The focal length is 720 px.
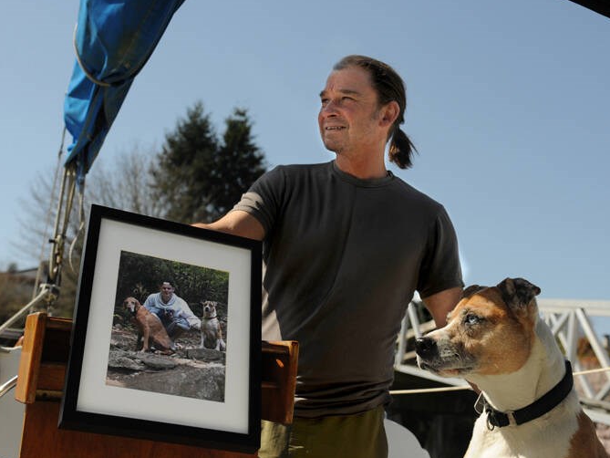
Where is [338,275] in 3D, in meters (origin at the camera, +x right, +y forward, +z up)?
(0.09, 2.01, -0.13)

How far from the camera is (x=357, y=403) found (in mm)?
2026

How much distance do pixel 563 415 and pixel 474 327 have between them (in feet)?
1.17

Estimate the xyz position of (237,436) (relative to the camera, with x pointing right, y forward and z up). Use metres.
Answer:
(-0.12, 1.30, -0.37)

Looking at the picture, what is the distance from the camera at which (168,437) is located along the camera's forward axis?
123cm

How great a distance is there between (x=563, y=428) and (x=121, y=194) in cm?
2440

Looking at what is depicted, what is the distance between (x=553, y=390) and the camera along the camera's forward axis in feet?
7.00

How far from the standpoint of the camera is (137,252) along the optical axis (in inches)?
53.6

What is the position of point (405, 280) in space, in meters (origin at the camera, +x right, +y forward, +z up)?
(0.29, 2.11, -0.15)

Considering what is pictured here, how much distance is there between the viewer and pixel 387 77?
229 cm

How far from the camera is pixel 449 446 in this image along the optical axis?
14436mm

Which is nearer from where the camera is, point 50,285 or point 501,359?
point 501,359

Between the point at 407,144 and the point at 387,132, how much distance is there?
0.23 metres

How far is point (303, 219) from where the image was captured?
2.08 metres

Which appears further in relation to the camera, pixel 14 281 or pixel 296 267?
pixel 14 281

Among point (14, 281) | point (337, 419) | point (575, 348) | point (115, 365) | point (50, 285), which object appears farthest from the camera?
point (14, 281)

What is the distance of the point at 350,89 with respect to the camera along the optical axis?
218cm

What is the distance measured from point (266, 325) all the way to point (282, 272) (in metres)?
0.16

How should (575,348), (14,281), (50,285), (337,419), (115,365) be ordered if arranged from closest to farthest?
(115,365) < (337,419) < (50,285) < (575,348) < (14,281)

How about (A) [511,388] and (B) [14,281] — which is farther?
(B) [14,281]

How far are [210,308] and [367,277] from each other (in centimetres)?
72

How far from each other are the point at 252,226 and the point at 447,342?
735 mm

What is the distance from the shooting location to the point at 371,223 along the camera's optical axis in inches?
82.8
